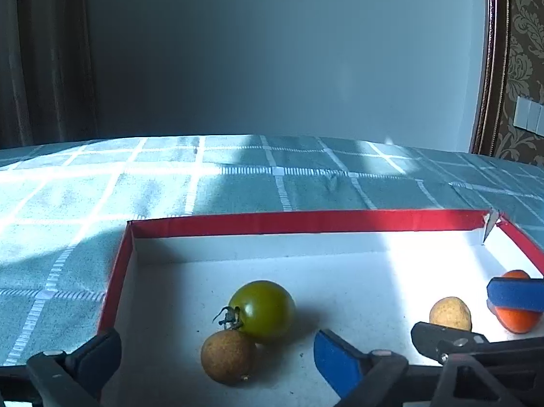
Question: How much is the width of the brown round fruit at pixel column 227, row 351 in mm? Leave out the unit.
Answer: 25

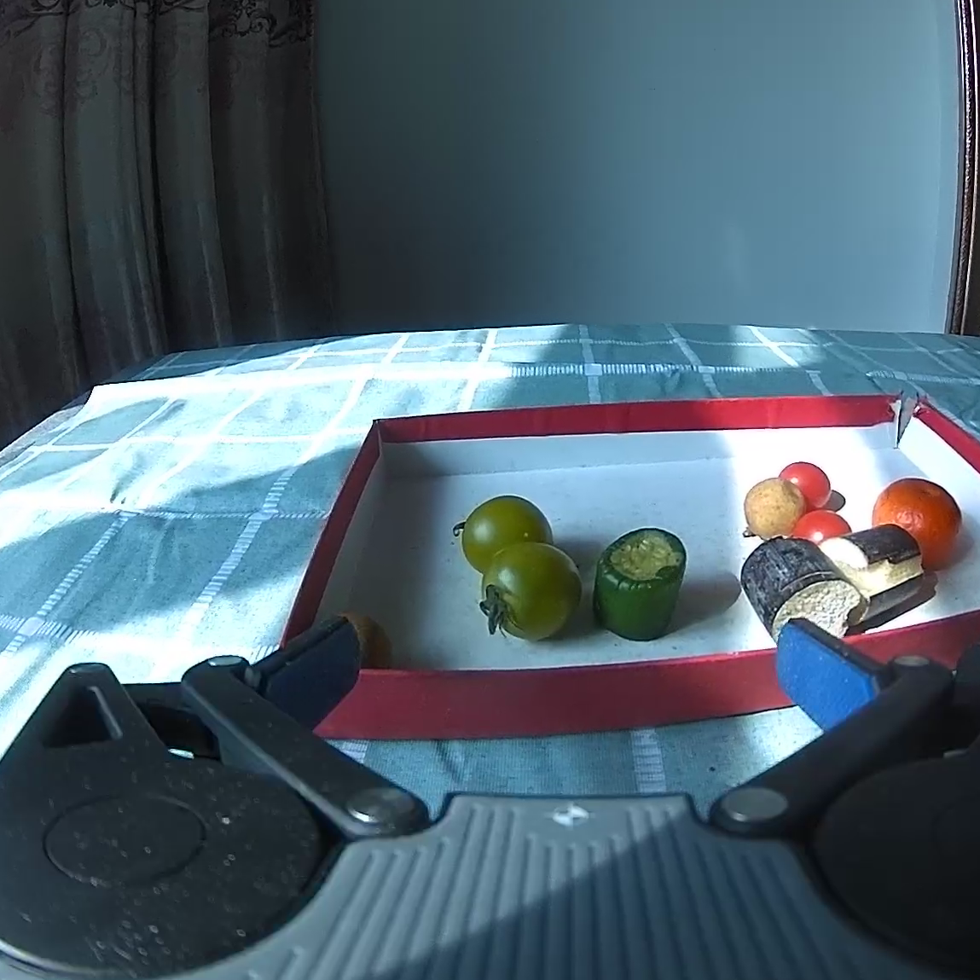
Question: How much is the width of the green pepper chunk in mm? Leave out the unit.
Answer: 30

